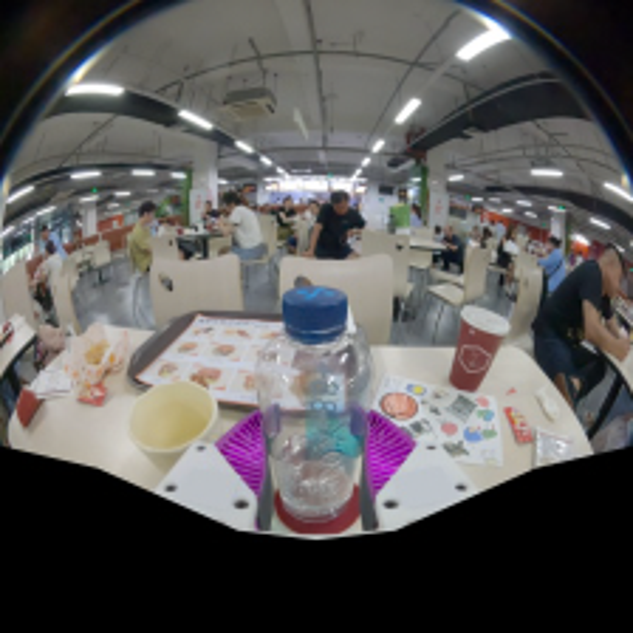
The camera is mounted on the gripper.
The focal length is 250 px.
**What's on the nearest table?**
Bottle, lidded cup, pale tub, tray, printed sheets, crumpled wrapper, small packets

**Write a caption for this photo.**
A gripper's view of a clear bottle on a table in a busy dining hall.

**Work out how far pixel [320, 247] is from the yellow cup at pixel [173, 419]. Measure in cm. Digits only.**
246

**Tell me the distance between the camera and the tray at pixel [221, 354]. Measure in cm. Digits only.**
42

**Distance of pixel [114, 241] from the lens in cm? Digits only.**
439

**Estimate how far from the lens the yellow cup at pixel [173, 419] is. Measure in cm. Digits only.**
21

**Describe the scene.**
A wide fisheye view shows a busy indoor dining area with people sitting and standing among pale tables and chairs. On the nearest table are a clear bottle with a blue cap, a red cup with a white lid, a pale yellow tub, and a dark tray lined with a printed sheet. Long white lights run along the ceiling.

